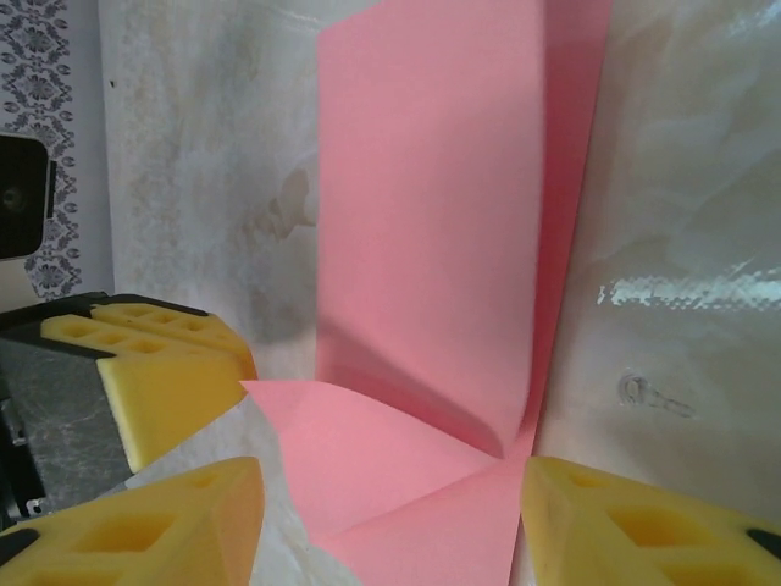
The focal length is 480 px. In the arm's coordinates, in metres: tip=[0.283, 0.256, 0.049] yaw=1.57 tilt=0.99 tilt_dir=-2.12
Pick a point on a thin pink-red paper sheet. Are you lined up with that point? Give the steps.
Thin pink-red paper sheet: at (457, 104)
Where the gripper would land if it went straight down: (522, 441)
Error right in the image ≈ -0.018 m
Error up in the image ≈ 0.088 m
Image right, in the arm's axes = (cos(yaw), sin(yaw)) = (cos(1.57), sin(1.57)) = (0.001, 1.000)
Image up, in the arm's axes = (-sin(yaw), cos(yaw)) = (-1.000, 0.001)
Move = error right · image right + error up · image up = -0.018 · (0.001, 1.000) + 0.088 · (-1.000, 0.001) = (-0.088, -0.018) m
New position = tip + move = (0.283, 0.256) + (-0.088, -0.018) = (0.195, 0.238) m
Length of the move = √((-0.088)² + (-0.018)²) = 0.090 m
Lined up (within 0.02 m)? 0.090 ≥ 0.02, so no
